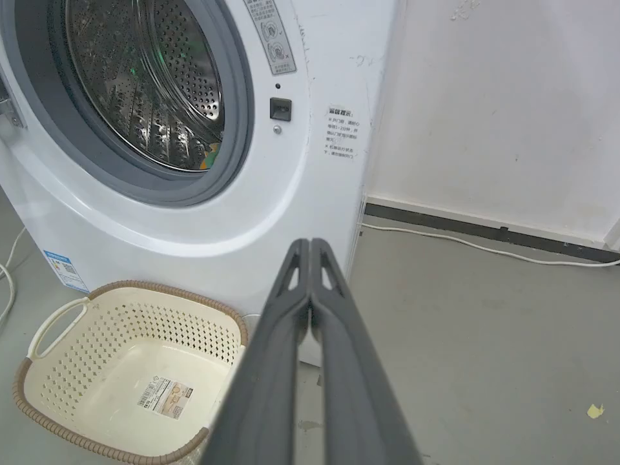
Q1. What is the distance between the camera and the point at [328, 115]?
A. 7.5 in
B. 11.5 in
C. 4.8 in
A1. B.

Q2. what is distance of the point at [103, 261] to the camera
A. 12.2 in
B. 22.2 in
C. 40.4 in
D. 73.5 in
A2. B.

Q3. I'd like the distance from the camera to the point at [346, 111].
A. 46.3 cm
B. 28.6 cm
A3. B.

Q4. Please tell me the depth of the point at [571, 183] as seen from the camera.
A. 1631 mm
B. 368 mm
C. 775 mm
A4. C.

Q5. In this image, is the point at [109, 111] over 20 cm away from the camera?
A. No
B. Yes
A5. B.

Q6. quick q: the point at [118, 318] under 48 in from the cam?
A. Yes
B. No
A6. A.

